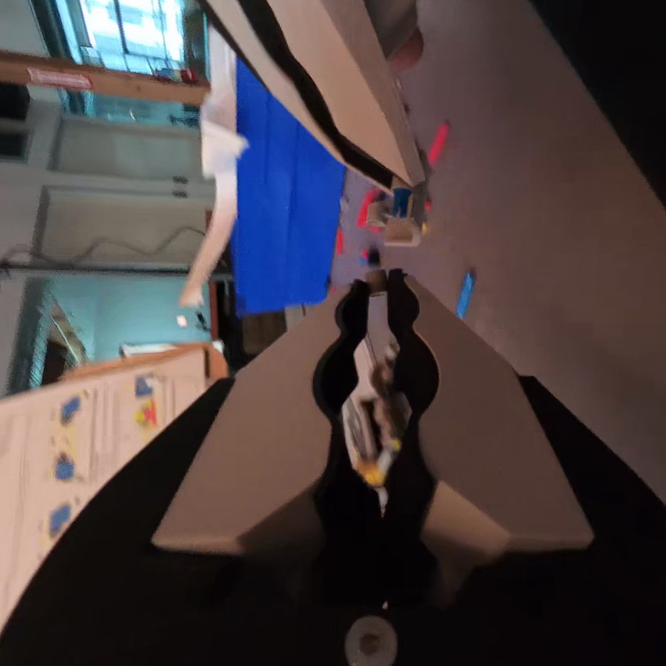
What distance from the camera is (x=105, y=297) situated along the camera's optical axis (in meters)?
4.735

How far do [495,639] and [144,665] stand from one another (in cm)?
3.9

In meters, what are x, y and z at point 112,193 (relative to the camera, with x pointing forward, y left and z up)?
(5.248, 2.398, 1.540)

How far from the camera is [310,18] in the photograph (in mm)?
114

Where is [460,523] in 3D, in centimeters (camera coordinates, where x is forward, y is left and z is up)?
(6.5, -2.0, -2.9)

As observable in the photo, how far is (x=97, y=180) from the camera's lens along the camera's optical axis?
521.0 centimetres

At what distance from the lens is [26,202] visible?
4.885 metres

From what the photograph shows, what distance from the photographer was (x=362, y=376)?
1.318 ft

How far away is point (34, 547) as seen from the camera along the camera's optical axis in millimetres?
527

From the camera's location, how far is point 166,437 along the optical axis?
0.277 ft

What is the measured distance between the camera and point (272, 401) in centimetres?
9.1

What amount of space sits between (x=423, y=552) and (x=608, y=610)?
0.512 feet

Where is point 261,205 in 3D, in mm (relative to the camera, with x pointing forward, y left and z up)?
(427, 64, 118)

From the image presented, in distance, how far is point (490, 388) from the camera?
0.090 meters
